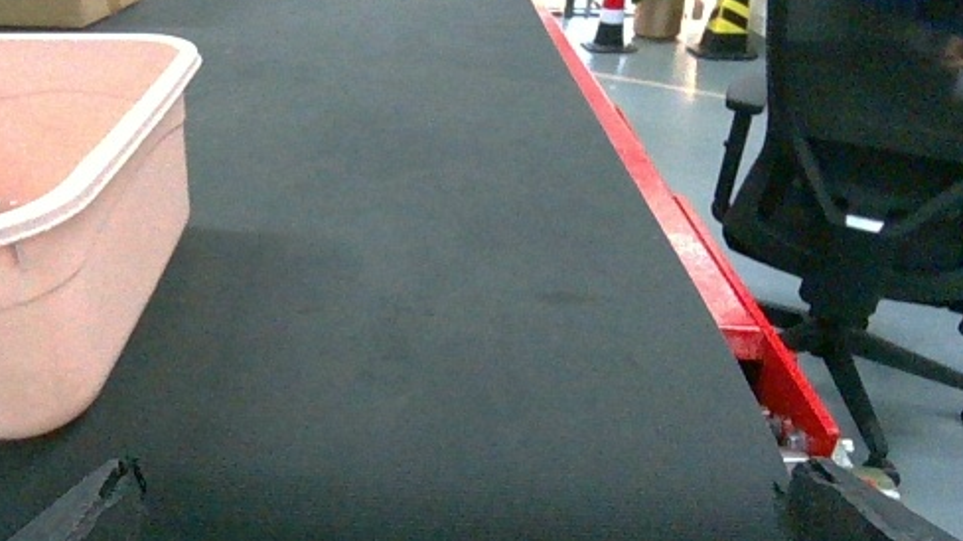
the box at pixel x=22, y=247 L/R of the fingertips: left
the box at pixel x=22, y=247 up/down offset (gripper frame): 85 millimeters down
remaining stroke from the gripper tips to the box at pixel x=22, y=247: 242 millimeters
